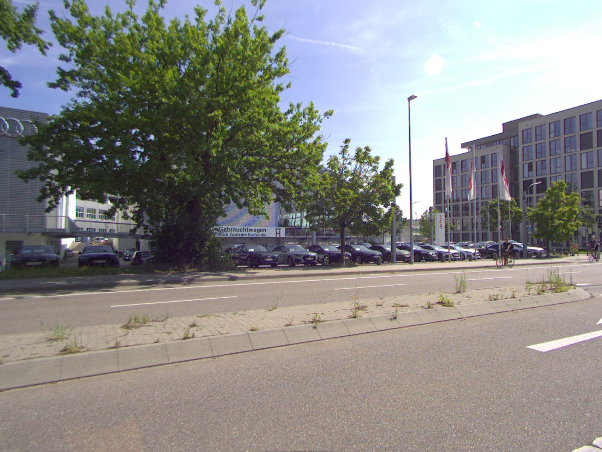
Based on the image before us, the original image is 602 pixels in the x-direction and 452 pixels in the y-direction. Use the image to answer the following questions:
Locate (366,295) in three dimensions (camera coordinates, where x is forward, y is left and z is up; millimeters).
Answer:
(8760, -1561, -1580)

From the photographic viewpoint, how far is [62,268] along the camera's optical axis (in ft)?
48.6

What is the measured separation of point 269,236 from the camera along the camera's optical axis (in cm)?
4000

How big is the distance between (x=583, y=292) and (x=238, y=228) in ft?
102

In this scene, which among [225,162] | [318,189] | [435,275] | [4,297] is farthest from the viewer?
[318,189]

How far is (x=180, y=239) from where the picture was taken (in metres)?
17.6

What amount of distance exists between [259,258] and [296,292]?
12.6 m

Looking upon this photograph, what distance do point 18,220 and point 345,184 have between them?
84.7 feet

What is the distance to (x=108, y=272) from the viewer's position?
14440 mm

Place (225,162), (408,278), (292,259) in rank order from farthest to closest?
(292,259) → (225,162) → (408,278)

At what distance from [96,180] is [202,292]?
6.53 meters

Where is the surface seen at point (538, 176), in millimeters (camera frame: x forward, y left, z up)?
(76110, -49241, 9802)

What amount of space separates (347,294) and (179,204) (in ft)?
37.7

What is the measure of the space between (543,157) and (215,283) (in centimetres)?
8351

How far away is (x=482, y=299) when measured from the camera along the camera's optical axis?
7115 millimetres

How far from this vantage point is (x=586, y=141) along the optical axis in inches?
2713

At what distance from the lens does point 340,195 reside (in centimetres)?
2019

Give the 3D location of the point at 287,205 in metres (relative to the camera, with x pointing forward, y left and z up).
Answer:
(17.81, 0.64, 0.93)

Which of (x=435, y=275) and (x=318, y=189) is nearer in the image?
(x=435, y=275)

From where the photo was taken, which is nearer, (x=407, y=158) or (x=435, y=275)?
(x=435, y=275)

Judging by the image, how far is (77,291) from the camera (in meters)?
10.4

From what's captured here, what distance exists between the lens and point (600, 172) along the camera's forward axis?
2633 inches

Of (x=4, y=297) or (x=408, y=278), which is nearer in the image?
(x=4, y=297)
